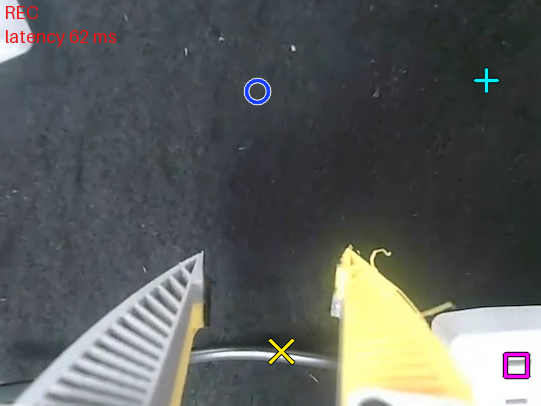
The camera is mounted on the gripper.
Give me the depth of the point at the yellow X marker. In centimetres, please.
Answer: approximately 14 cm
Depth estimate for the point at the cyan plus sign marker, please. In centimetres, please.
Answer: approximately 13 cm
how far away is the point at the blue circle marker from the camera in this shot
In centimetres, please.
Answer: approximately 13 cm
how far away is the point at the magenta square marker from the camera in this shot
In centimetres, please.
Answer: approximately 12 cm
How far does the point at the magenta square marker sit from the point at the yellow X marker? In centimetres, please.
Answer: approximately 7 cm
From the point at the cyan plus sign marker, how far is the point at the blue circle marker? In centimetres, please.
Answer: approximately 7 cm
